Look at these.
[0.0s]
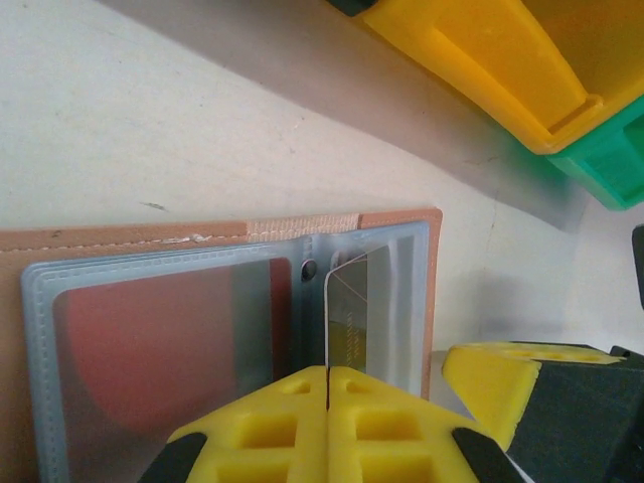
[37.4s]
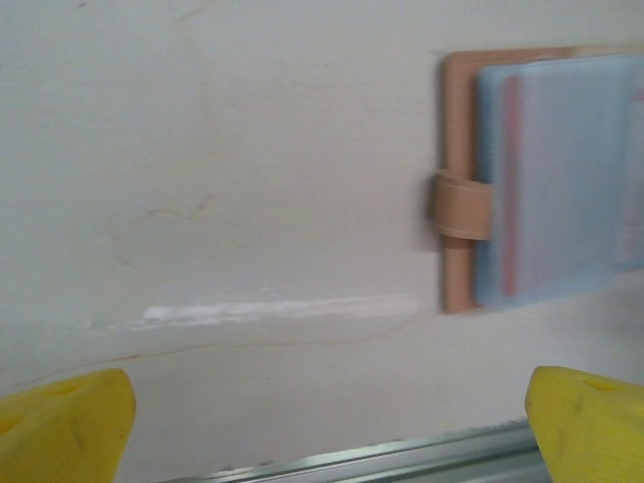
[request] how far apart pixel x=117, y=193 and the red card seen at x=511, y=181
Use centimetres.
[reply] 14 cm.
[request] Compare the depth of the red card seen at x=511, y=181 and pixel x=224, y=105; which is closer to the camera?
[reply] Pixel x=224, y=105.
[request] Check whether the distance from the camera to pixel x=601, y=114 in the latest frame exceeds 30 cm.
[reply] Nope.
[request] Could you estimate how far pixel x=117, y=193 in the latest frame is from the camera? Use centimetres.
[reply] 12 cm.
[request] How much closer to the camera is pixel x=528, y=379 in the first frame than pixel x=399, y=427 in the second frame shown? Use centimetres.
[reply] 4 cm.
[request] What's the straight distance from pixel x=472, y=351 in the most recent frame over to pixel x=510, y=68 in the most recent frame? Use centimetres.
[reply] 12 cm.
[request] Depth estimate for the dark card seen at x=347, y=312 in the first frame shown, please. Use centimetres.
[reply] 14 cm.
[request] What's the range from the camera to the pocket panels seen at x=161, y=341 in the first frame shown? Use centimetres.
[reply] 10 cm.
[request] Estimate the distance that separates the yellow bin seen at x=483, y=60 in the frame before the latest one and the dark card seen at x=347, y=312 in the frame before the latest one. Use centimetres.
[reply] 9 cm.
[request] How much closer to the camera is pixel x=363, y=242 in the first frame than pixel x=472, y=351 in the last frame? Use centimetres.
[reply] 4 cm.
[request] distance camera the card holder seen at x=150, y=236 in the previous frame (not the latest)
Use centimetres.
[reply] 10 cm.
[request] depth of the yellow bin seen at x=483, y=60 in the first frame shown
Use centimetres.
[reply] 12 cm.
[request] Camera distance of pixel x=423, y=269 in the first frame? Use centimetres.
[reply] 17 cm.
